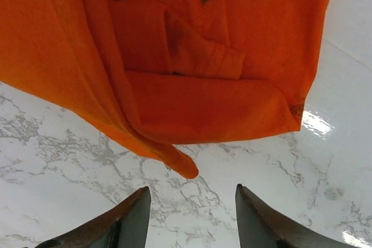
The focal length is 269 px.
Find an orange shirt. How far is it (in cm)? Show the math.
Position in the image: (190, 96)
Edge pixels: (12, 86), (310, 86)
Apparent span = 310 - 12 = 298 px
Physical span ≈ 16.3 cm
Depth = focal length × physical span / apparent span = 269 × 16.3 / 298 = 14.7 cm
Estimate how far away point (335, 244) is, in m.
0.07
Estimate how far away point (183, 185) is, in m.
0.22
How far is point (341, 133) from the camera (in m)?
0.17
